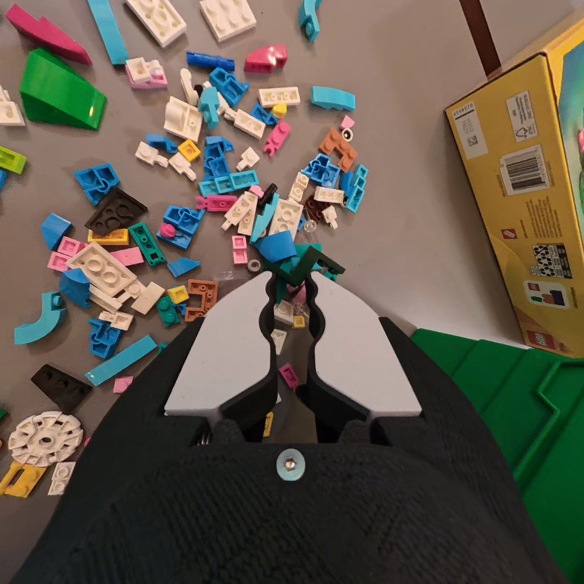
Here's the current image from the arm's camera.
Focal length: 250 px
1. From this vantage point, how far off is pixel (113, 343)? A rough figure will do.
5 inches
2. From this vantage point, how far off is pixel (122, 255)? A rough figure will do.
5 inches
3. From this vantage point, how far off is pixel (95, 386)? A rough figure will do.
5 inches
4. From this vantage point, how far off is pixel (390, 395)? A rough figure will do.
3 inches
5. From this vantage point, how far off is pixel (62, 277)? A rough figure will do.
5 inches
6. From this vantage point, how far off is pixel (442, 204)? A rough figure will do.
8 inches
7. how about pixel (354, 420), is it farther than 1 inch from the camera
Yes
